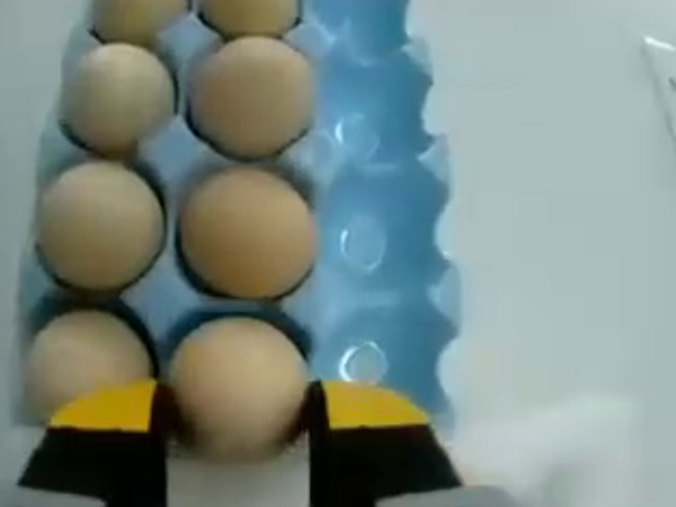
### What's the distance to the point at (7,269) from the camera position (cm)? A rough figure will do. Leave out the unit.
14

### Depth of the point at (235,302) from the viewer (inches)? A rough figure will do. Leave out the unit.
5

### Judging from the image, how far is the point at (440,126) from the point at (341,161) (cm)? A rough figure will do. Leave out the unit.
7

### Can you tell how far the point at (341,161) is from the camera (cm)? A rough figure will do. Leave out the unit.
15

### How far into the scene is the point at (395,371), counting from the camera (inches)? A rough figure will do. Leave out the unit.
6

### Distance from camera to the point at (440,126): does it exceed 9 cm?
yes

